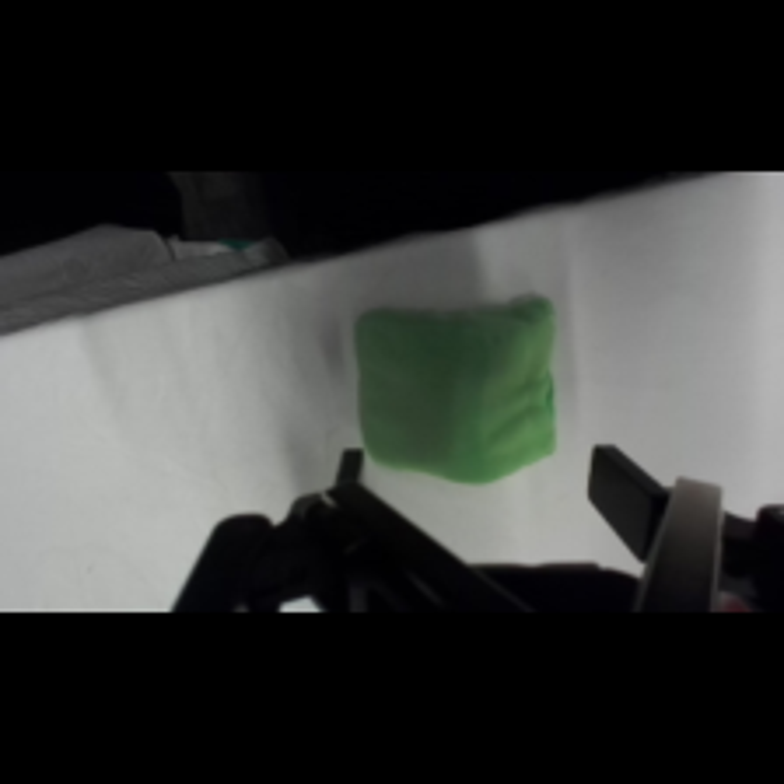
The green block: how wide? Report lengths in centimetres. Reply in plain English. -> Approximately 9.2 centimeters.
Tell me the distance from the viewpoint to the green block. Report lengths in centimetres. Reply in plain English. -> Its depth is about 18.6 centimeters.
